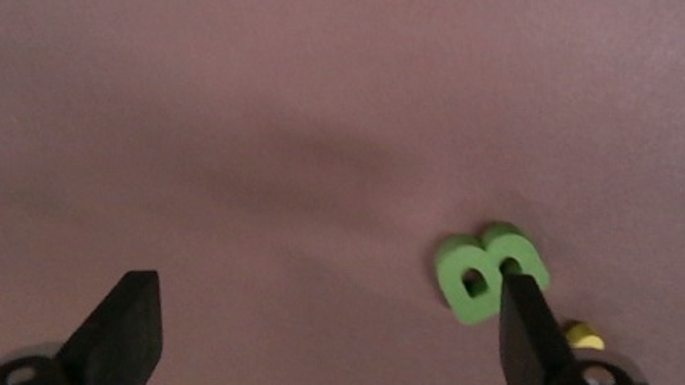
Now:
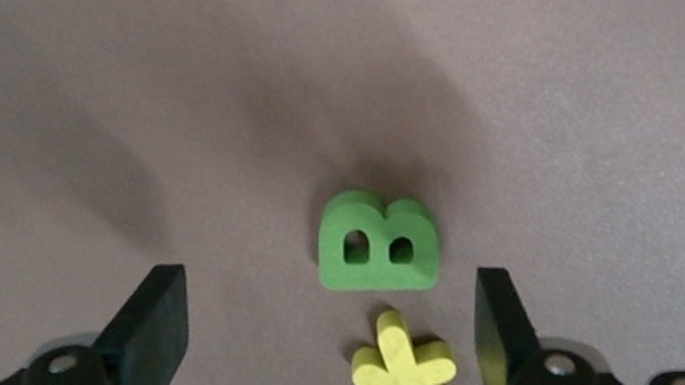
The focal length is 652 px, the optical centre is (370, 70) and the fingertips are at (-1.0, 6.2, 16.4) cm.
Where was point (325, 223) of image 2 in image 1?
[439, 273]
